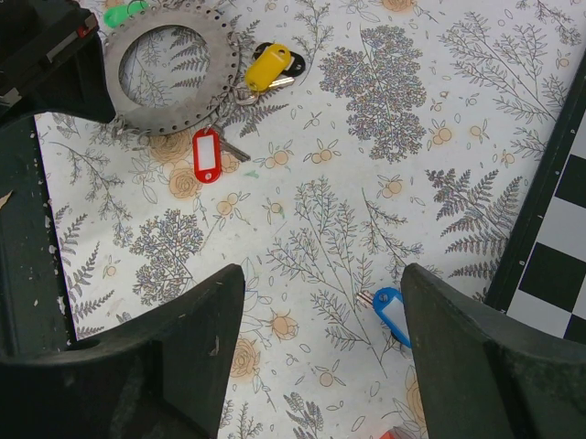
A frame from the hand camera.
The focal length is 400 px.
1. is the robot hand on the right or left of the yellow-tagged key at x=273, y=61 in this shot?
right
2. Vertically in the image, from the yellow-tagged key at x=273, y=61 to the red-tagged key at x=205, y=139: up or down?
down
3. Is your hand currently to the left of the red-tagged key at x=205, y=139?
no
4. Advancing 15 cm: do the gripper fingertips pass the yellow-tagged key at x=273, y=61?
no
